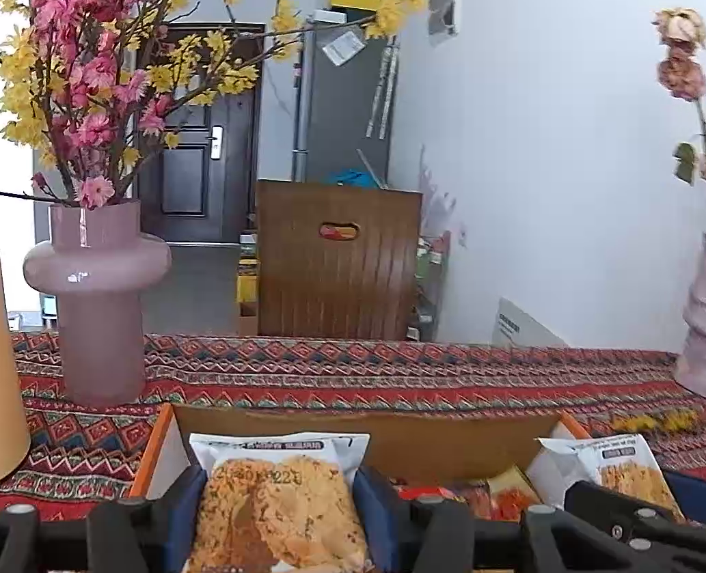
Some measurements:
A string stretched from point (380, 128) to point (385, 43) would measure 54 cm.
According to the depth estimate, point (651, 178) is 99 cm from the camera.
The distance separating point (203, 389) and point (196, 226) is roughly 426 cm.
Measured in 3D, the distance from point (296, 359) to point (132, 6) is 44 cm.
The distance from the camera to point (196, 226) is 453 cm.
